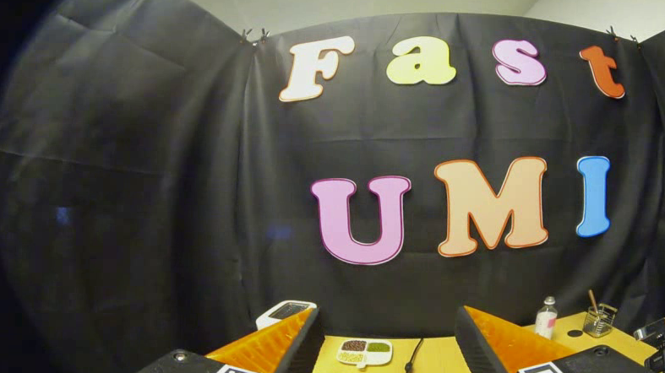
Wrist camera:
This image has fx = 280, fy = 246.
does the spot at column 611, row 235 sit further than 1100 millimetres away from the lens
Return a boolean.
false
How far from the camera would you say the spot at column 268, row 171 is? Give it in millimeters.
roughly 878 millimetres
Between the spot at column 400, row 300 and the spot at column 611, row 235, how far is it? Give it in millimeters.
roughly 756 millimetres
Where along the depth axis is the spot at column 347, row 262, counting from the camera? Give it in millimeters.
roughly 769 millimetres
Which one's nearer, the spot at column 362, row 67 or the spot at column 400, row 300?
the spot at column 400, row 300
